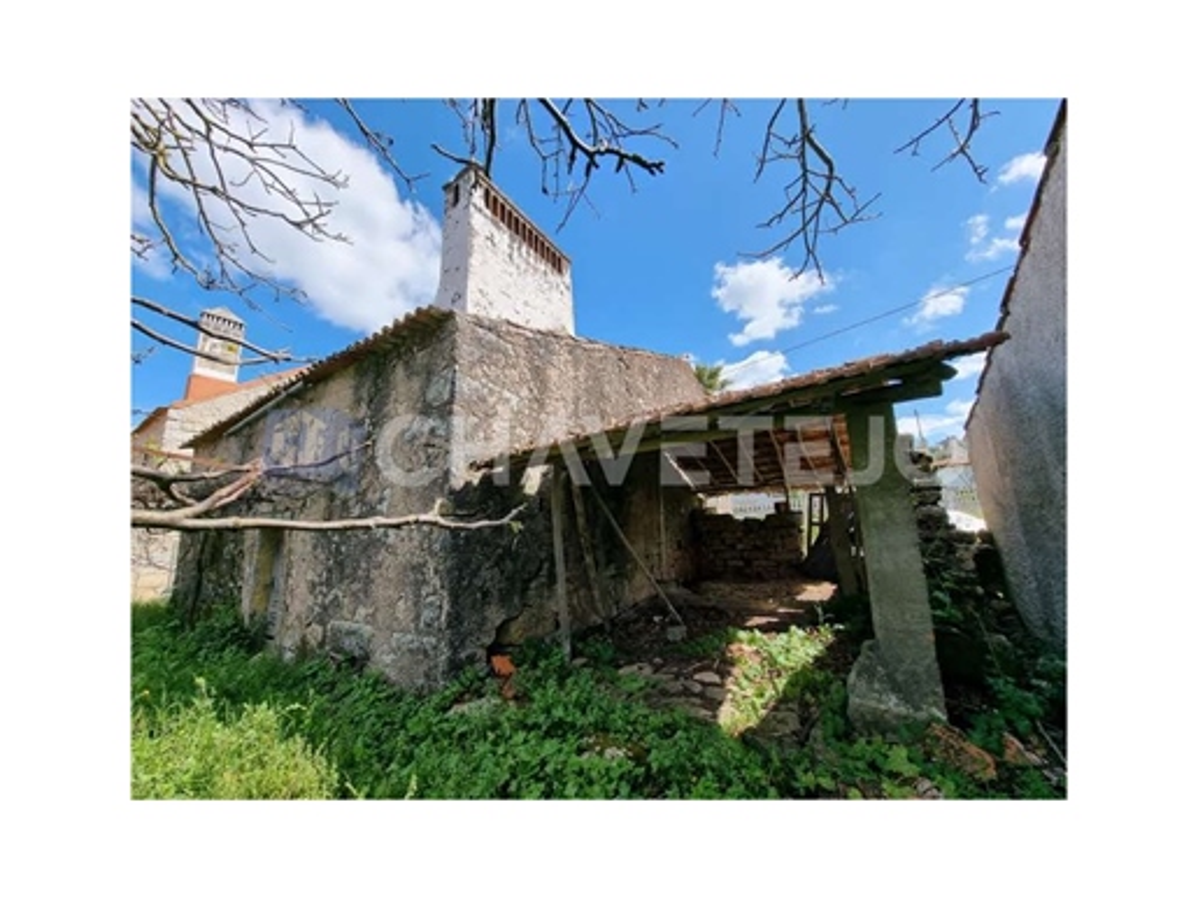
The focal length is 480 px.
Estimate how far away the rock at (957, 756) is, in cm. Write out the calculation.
Endpoints: (926, 734), (997, 771)
Physical span ≈ 40.4 cm
Span in pixels = √((997 − 926)² + (771 − 734)²) = 80 px
Distance = focal length × physical span ÷ span in pixels = 480 × 40.4 ÷ 80 = 242.4 cm
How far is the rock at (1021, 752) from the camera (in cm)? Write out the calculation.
Endpoints: (1002, 734), (1040, 766)
Physical span ≈ 25.1 cm
Span in pixels = √((1040 − 1002)² + (766 − 734)²) = 50 px
Distance = focal length × physical span ÷ span in pixels = 480 × 25.1 ÷ 50 = 241.0 cm
